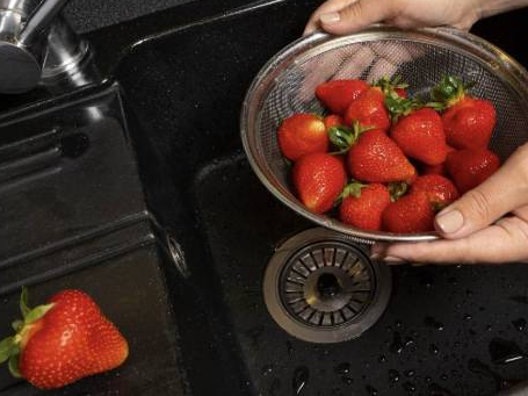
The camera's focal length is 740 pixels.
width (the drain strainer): 10.4 cm.
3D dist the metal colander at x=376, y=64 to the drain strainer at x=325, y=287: 18.9 cm.
